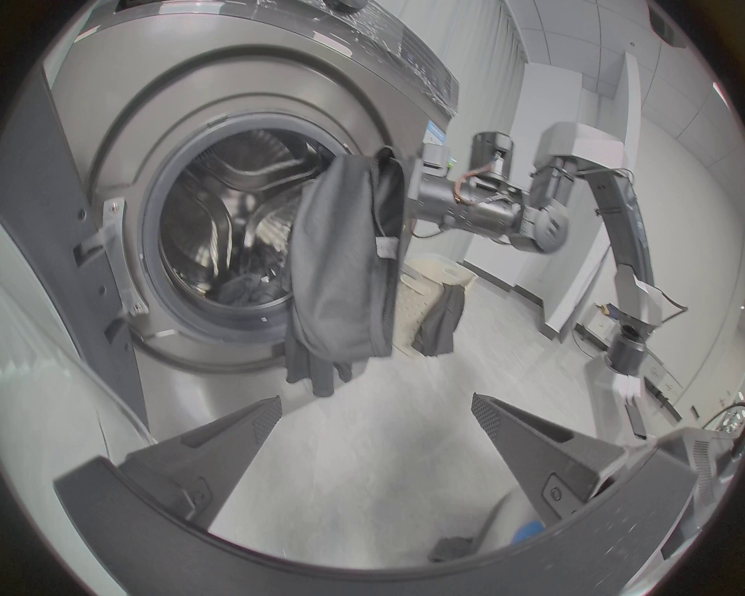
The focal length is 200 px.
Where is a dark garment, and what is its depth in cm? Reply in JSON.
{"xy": [433, 340], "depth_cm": 68.3}
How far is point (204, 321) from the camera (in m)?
0.227
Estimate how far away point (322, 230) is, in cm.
19.9
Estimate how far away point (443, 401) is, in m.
0.657
